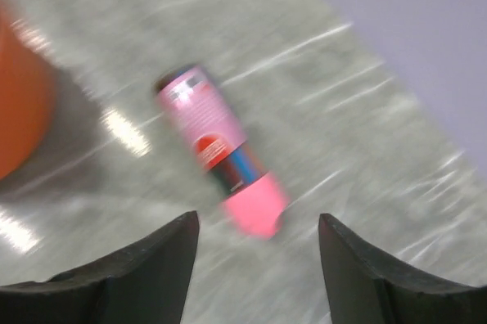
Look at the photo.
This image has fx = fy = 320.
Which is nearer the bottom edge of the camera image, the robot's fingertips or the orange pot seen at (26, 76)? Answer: the robot's fingertips
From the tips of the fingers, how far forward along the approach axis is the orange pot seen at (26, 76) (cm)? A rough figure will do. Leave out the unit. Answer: 8
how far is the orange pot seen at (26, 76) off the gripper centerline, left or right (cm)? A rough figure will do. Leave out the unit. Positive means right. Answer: -13
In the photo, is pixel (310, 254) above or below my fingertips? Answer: below
